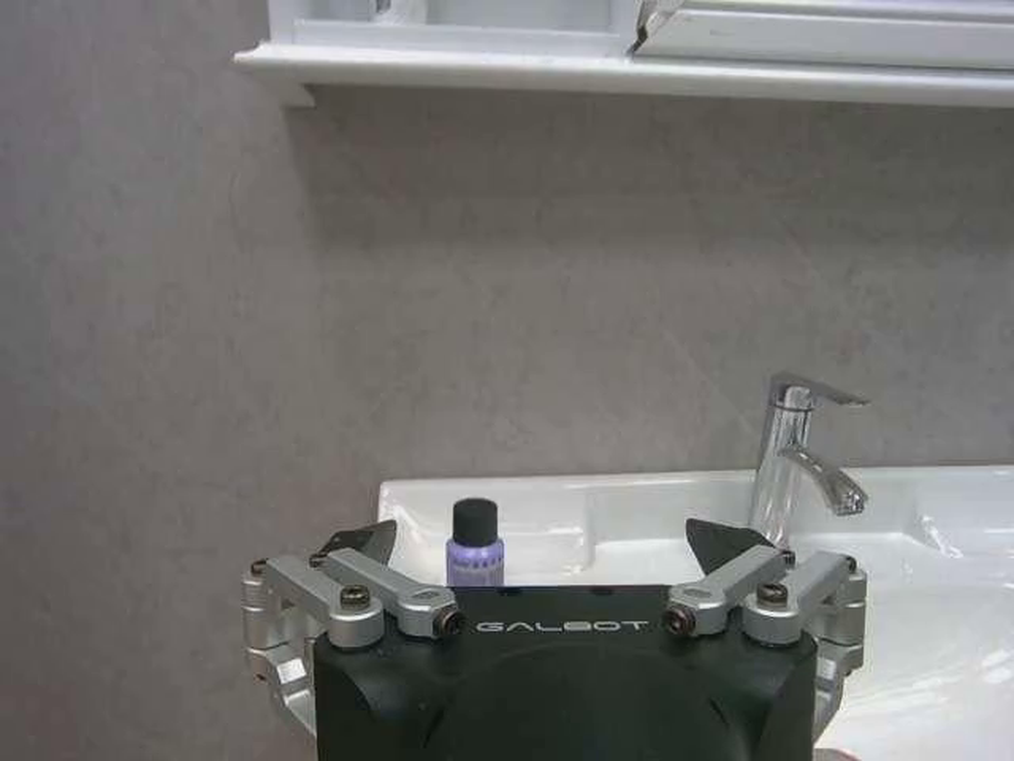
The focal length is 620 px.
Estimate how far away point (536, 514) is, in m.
0.646
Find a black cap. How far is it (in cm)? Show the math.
Pixel: (472, 514)
Edges: (475, 498), (475, 546)
Span in pixels = 546 − 498 = 48 px
Real span ≈ 3.6 cm
Depth = focal length × real span ÷ span in pixels = 620 × 3.6 ÷ 48 = 46.5 cm
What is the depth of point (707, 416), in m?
0.681
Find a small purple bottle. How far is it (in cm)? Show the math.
Pixel: (472, 547)
Edges: (447, 542), (503, 542)
Span in pixels = 503 − 447 = 56 px
Real span ≈ 4.2 cm
Depth = focal length × real span ÷ span in pixels = 620 × 4.2 ÷ 56 = 46.5 cm
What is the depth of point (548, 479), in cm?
67.2
